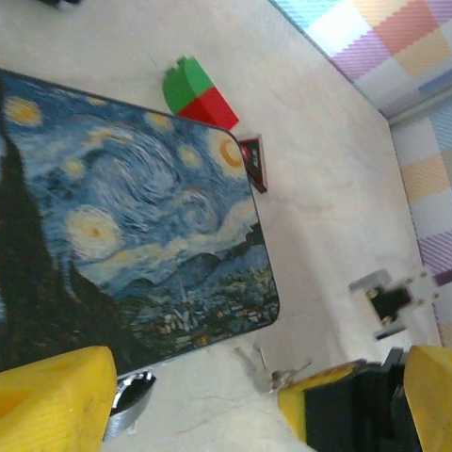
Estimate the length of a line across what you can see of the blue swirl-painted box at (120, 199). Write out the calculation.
Real span ≈ 12.8 cm
Opposite edges: (120, 102), (120, 377)
Span in the image = 377 − 102 = 275 px
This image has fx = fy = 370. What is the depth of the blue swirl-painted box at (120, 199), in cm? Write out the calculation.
Depth = focal length × real span / span in the image = 370 × 12.8 / 275 = 17.2 cm
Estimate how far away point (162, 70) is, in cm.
32.7
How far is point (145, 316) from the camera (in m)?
0.160
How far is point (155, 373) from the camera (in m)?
0.235
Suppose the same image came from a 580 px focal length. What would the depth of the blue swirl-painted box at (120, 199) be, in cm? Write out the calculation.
Depth = focal length × real span / span in the image = 580 × 12.8 / 275 = 27.0 cm
